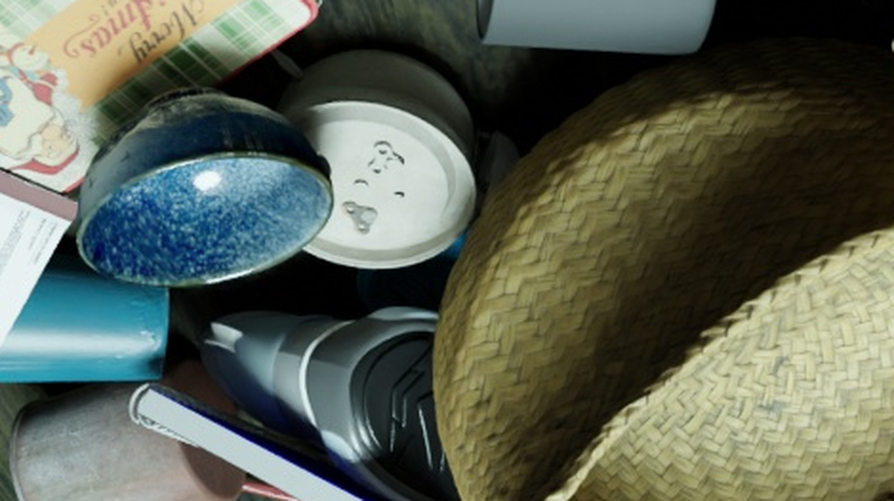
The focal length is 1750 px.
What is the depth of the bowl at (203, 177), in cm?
77.4
